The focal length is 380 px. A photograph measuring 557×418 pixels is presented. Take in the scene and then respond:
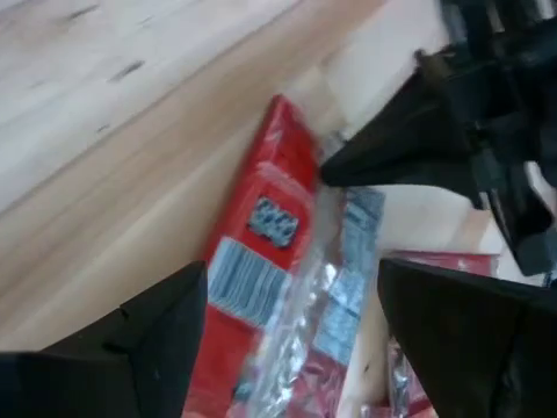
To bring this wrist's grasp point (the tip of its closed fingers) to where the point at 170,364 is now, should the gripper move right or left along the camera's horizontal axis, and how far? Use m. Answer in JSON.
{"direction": "left", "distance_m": 0.027}

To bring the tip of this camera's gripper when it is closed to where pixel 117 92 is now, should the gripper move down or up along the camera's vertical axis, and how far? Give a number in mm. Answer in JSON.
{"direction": "up", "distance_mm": 66}

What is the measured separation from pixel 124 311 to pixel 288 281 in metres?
0.127

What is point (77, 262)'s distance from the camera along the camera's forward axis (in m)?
0.130

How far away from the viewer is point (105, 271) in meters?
0.136

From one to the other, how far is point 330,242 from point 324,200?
2.4cm

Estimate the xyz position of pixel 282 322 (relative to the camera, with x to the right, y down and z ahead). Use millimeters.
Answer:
(2, 57, 190)

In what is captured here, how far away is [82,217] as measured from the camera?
13.2 cm

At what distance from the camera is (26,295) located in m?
0.119

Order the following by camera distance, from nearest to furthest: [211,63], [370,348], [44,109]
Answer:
[44,109] → [211,63] → [370,348]

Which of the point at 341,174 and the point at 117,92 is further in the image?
the point at 341,174

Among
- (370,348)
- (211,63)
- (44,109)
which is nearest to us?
(44,109)

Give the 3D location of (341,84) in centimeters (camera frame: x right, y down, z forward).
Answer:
(3.9, -7.7, 23.5)

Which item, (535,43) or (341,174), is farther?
(341,174)

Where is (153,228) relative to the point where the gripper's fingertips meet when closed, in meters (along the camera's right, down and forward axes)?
(-0.055, -0.012, 0.040)

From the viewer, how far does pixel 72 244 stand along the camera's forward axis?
12.9 cm

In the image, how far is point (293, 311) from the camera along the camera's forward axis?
19.5 centimetres

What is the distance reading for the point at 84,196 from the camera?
13.3cm

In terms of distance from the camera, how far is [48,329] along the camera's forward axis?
12.2cm

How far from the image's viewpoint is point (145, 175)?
149mm

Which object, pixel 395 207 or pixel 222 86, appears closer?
pixel 222 86

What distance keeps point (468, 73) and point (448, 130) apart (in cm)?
2.8

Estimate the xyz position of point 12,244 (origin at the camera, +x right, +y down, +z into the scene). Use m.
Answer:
(-0.087, 0.012, 0.117)

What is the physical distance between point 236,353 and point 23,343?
86 mm

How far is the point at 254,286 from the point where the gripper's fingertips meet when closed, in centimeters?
7.3

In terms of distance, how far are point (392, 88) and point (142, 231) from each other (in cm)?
20.8

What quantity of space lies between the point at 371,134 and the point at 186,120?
0.101 m
